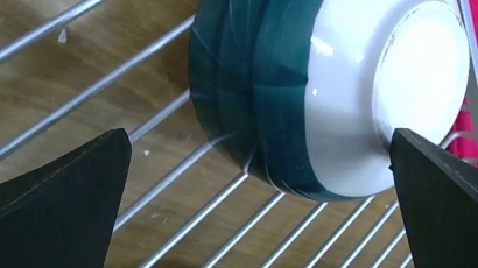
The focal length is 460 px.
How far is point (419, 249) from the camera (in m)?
0.119
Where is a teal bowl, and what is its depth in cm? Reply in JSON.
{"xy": [328, 39], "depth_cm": 13.7}
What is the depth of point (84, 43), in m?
0.189
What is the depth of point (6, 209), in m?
0.086
